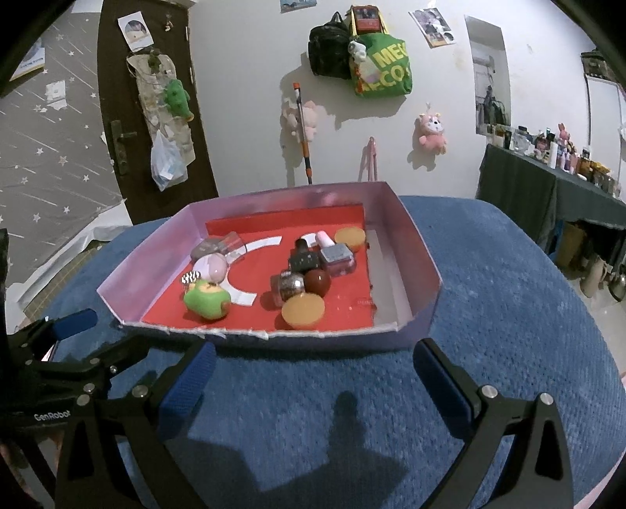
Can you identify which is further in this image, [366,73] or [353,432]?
[366,73]

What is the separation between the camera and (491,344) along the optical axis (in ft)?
0.52

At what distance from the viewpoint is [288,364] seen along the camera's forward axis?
180 millimetres

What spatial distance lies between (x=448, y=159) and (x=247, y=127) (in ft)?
4.16

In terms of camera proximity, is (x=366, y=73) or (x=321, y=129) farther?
(x=321, y=129)

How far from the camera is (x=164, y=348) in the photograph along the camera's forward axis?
20.0 cm

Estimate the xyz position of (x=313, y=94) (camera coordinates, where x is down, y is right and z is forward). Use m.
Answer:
(-1.011, -0.003, 1.099)

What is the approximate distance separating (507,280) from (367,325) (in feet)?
0.61

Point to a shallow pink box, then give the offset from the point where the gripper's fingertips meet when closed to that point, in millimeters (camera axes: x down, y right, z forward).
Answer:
(423,269), offset (-38, 82, 41)

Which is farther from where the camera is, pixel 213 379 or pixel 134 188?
pixel 134 188

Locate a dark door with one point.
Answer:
(129, 117)

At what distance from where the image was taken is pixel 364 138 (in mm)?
1229

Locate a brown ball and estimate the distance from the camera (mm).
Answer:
(318, 281), 221 mm

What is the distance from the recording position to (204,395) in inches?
6.29

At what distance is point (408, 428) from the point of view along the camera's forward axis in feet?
0.41

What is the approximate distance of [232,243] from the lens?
1.034 ft

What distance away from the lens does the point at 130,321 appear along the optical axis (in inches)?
8.57

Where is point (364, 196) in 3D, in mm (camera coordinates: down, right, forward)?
(-106, 72, 320)

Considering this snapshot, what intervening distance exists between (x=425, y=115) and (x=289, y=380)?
4.811ft

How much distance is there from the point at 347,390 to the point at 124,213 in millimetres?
1013
